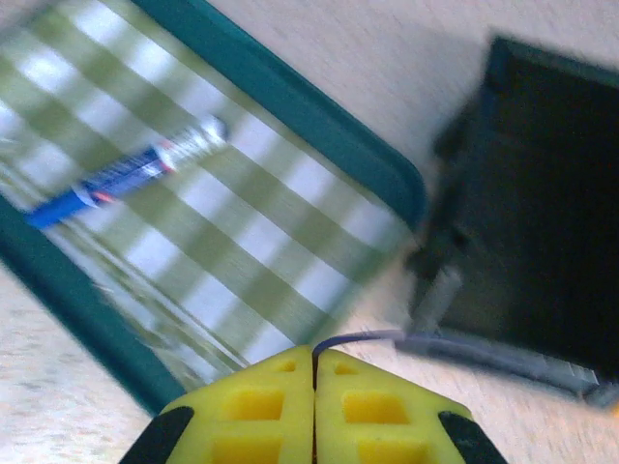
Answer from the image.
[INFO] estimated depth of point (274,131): 10.0 in
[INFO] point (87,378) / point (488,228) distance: 10.7 in
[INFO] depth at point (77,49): 10.4 in
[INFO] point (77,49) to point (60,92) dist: 1.3 in
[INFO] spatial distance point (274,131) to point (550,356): 8.3 in
